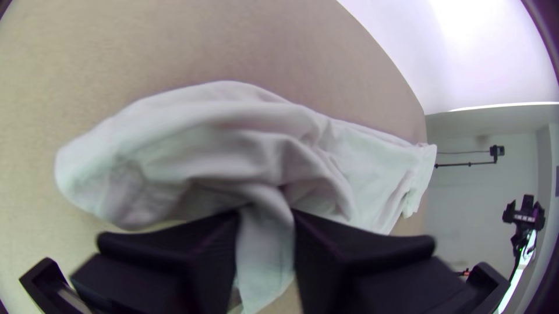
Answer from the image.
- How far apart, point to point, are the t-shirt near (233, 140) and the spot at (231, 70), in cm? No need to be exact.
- 5 cm
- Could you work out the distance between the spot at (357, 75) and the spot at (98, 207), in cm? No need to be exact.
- 29 cm
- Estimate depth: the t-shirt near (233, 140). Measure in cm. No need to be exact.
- 10 cm
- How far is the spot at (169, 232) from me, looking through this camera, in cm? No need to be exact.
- 6 cm
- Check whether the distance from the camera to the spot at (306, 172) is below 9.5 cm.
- nope
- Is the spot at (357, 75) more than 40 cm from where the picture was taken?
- nope
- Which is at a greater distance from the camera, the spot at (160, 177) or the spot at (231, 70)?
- the spot at (231, 70)
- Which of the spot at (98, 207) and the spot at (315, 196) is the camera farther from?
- the spot at (315, 196)
